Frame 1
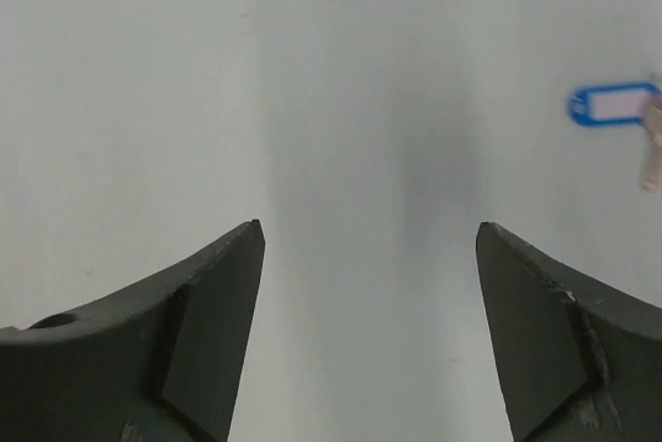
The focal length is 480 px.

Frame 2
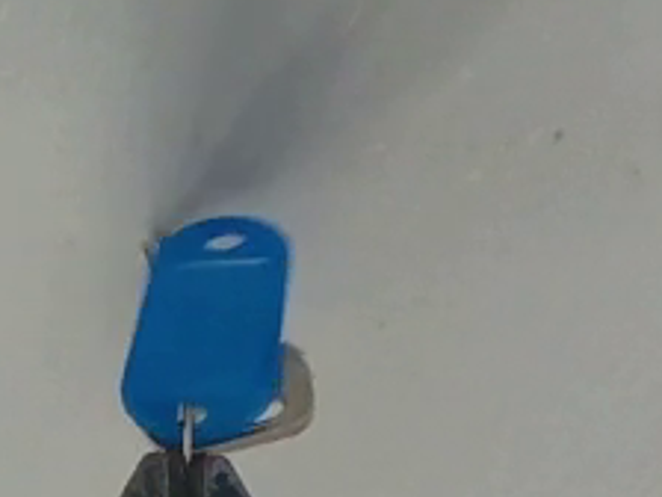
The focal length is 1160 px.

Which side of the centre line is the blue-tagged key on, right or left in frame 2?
left
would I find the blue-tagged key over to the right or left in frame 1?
right
